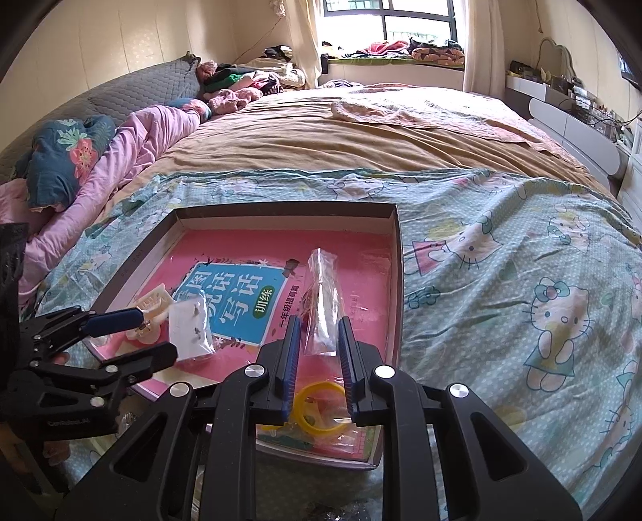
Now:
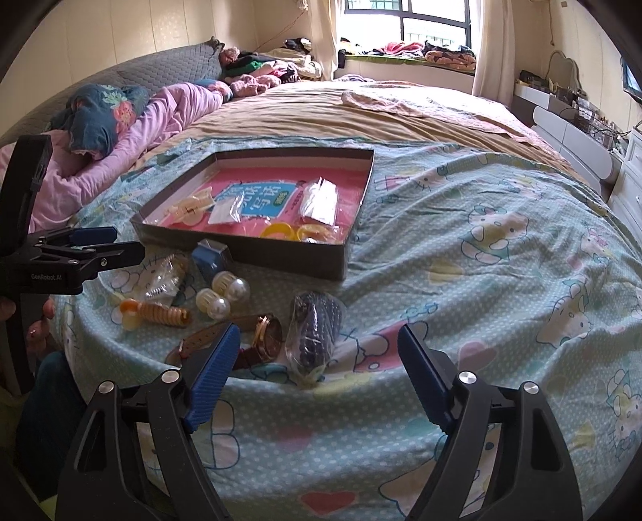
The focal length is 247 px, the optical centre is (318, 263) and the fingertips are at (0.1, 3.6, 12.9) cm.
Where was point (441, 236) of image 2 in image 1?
[502, 362]
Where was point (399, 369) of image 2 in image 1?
out of view
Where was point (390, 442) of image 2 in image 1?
out of view
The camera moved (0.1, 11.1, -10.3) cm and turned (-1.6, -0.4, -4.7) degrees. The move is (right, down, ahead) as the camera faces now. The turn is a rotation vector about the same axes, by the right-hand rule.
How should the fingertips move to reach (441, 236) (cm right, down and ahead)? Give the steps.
In image 1: (502, 362)
Lens distortion: too large to triangulate
Depth by eye ≈ 23.9 cm
Right of the camera ≈ 13.2 cm
Down from the camera ≈ -2.9 cm
Offset = (right, down, depth) - fingertips = (13.2, -2.9, 23.9) - (0.1, 3.6, 12.9) = (13.1, -6.5, 11.0) cm
Would closing now pinch that exact spot? no
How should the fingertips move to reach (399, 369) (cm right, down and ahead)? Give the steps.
In image 1: out of view, so can't triangulate
Depth by eye ≈ 14.0 cm
Right of the camera ≈ 5.1 cm
Down from the camera ≈ 6.7 cm
Offset = (right, down, depth) - fingertips = (5.1, 6.7, 14.0) - (0.1, 3.6, 12.9) = (5.0, 3.1, 1.1) cm
Would closing now pinch that exact spot? no
